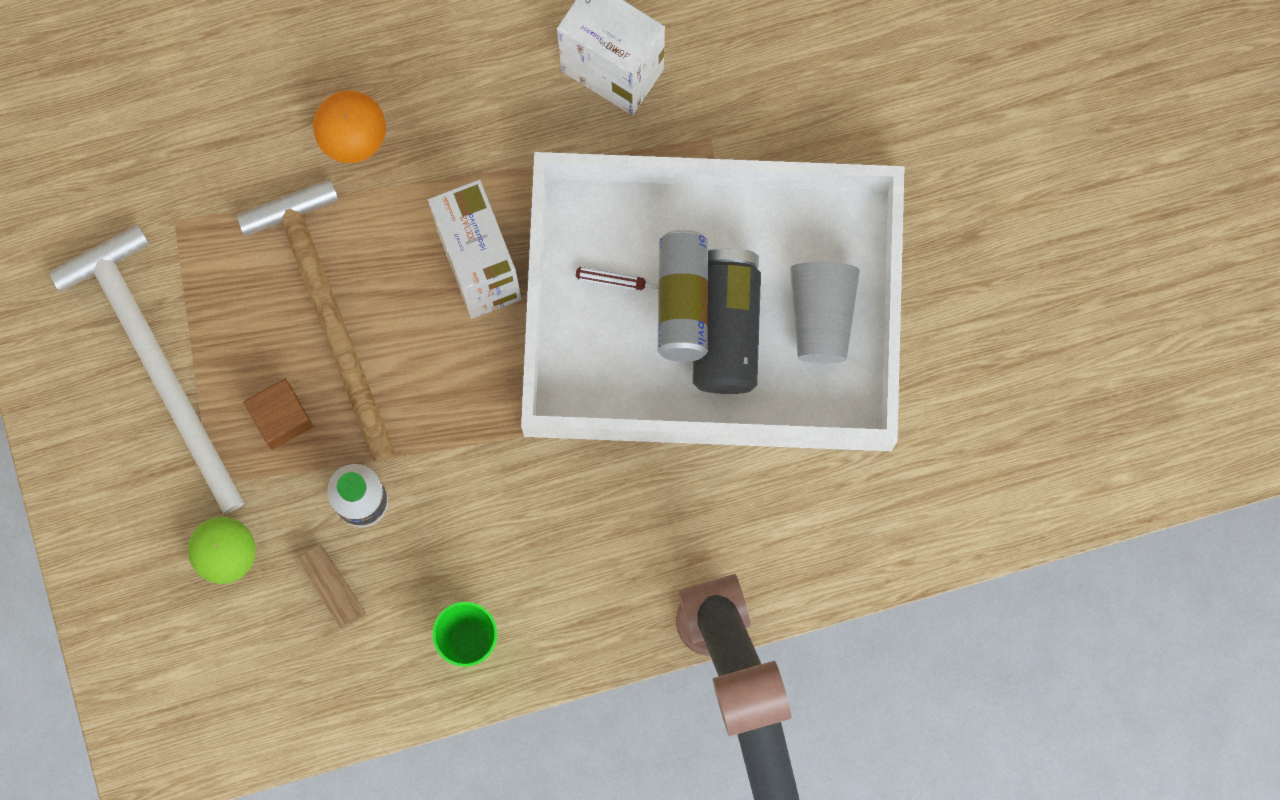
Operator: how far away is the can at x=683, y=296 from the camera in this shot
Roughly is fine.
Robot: Around 10 ft
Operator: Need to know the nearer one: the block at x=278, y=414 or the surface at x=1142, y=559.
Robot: The block at x=278, y=414
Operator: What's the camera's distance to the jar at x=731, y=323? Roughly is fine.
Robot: Around 10 ft
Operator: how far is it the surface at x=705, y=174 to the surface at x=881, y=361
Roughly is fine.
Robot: Around 1 ft
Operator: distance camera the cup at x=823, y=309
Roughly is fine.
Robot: Around 10 ft
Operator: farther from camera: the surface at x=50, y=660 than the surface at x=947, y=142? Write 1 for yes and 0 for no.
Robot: 1
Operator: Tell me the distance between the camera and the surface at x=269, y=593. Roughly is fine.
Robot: Around 10 ft
